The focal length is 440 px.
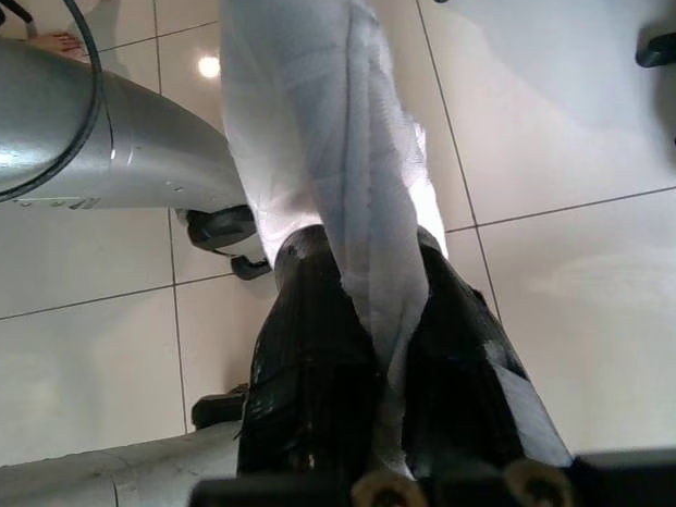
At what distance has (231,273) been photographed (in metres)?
0.795

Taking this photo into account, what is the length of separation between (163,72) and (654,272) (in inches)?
38.41

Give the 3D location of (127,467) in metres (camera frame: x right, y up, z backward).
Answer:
(-0.126, -0.128, -0.260)

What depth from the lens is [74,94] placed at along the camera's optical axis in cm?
25.6

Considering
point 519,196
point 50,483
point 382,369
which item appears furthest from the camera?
point 519,196

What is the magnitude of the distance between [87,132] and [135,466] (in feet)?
0.678

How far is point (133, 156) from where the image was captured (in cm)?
29.9

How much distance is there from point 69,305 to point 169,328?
23.0cm

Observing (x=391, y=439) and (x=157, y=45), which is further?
(x=157, y=45)

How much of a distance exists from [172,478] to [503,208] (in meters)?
0.649

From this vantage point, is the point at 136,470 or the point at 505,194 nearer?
the point at 136,470

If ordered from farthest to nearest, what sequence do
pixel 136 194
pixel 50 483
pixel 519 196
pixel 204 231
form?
pixel 519 196
pixel 204 231
pixel 136 194
pixel 50 483

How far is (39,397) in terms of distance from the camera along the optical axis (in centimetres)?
82.9

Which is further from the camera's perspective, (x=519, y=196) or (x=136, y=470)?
(x=519, y=196)

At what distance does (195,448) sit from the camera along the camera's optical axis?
312mm

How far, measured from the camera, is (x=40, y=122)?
0.789ft

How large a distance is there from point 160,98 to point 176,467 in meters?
0.262

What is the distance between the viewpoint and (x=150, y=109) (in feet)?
1.008

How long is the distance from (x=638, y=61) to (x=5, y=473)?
105.0cm

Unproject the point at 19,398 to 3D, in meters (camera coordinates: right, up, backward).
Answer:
(-0.620, -0.282, -0.838)

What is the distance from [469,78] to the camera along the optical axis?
2.678 feet

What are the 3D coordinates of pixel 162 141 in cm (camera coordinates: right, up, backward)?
(-12.9, 8.2, -31.6)

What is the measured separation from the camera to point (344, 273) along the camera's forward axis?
0.065 metres
